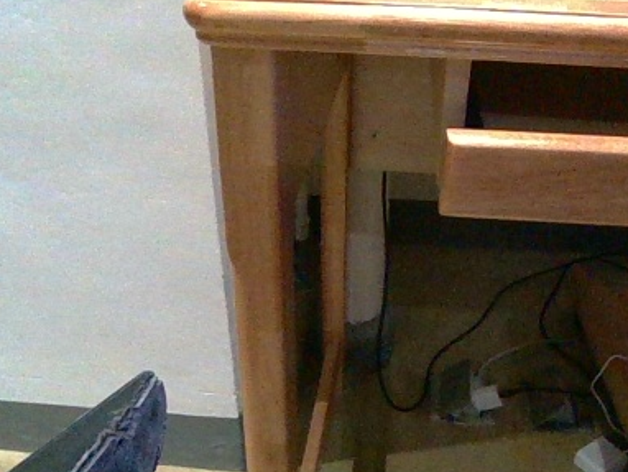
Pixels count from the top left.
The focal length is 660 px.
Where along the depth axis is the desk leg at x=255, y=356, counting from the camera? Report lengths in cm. 47.6
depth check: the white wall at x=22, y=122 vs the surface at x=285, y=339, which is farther white wall at x=22, y=122
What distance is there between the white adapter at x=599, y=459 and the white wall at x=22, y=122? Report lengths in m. 0.883
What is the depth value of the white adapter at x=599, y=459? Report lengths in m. 0.926
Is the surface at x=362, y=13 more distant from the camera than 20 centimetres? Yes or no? yes
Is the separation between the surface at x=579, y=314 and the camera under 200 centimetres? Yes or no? yes
